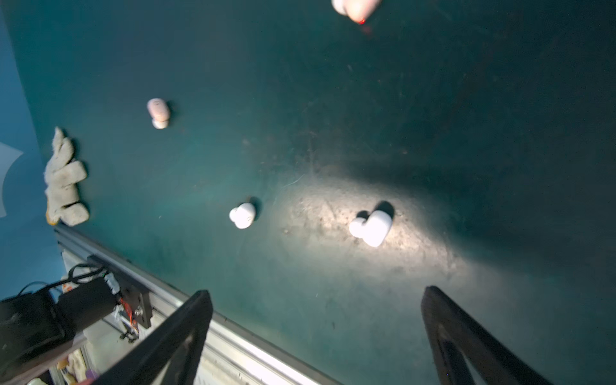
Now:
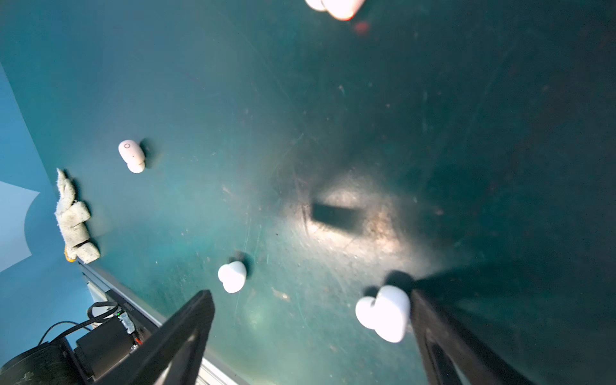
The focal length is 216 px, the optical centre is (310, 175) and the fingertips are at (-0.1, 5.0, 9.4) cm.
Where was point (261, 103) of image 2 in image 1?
[288, 75]
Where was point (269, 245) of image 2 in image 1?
[278, 188]
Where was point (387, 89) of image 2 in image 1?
[379, 70]
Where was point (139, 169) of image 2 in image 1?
[162, 126]
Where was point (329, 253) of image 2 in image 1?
[328, 189]
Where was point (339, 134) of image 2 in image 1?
[345, 99]
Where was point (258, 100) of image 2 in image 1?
[285, 72]
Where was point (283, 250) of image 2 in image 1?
[290, 191]
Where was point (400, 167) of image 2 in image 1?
[382, 122]
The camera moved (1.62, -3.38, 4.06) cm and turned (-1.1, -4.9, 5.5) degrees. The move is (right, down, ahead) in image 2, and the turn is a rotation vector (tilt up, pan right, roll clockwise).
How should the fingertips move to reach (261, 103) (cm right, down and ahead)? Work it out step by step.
In image 1: (288, 75)
Lens distortion: small
With the camera's turn undone = (288, 75) rotated by (1.1, 4.9, -5.5) degrees = (297, 72)
Disparity in x = 297 - 261 = 36 px
Pixels from centre = 297 - 310 = -13 px
Depth = (focal length * move right - pixels from centre * move ahead) / disparity = (216 * 1.62 - (-13) * 4.06) / 36 = (349.92 - (-52.78)) / 36 = 402.7 / 36 = 11.2 cm
Right of the camera ~ -2.5 cm
Down from the camera ~ -3.5 cm
From the fingertips = (right, down, depth) - fingertips = (-2.5, -3.5, 11.2) - (-0.1, 5.0, 9.4) = (-2.4, -8.5, 1.8) cm
Is that point where the fingertips would close? no
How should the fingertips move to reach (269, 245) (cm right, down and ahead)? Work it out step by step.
In image 1: (278, 188)
Lens distortion: small
With the camera's turn undone = (278, 188) rotated by (1.1, 4.9, -5.5) degrees = (298, 186)
Disparity in y = 186 - 245 = -59 px
Pixels from centre = 186 - 175 = 11 px
Depth = (focal length * move down - pixels from centre * move ahead) / disparity = (216 * (-3.38) - 11 * 4.06) / (-59) = (-730.08 - 44.66) / (-59) = -774.74 / (-59) = 13.1 cm
Right of the camera ~ -2.5 cm
Down from the camera ~ 4.0 cm
From the fingertips = (right, down, depth) - fingertips = (-2.5, 4.0, 13.1) - (-0.1, 5.0, 9.4) = (-2.4, -1.0, 3.7) cm
Is that point where the fingertips would close? no
